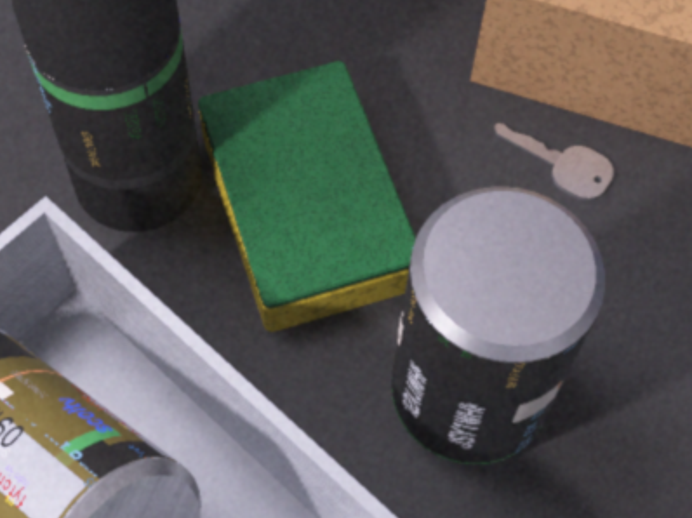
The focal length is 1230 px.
(1) Is the can seen at [492, 322] less than 0.23 m from the camera? Yes or no?
Solution: no
(2) Seen from the camera, which is farther off, pixel [586, 61] or pixel [23, 21]?
Solution: pixel [586, 61]
(3) Compare the depth of pixel [480, 273] and pixel [397, 237]. Which is farther?
Solution: pixel [397, 237]
(4) Tell me which of pixel [459, 280] and pixel [426, 414] sits nearer to the lens.
Solution: pixel [459, 280]
(5) How far is pixel [459, 280] away from pixel [491, 425] in m?
Solution: 0.075 m
(6) Along the viewing direction, how far away is pixel [491, 425] in m?
Solution: 0.464 m
